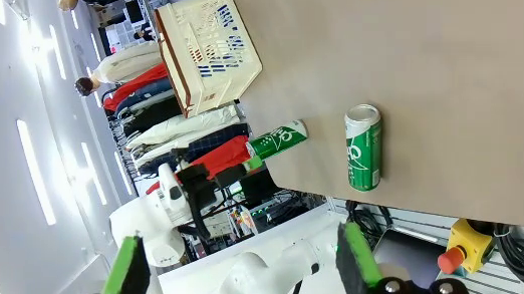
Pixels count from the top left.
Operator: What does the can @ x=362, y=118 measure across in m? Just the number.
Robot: 0.050
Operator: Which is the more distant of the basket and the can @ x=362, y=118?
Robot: basket
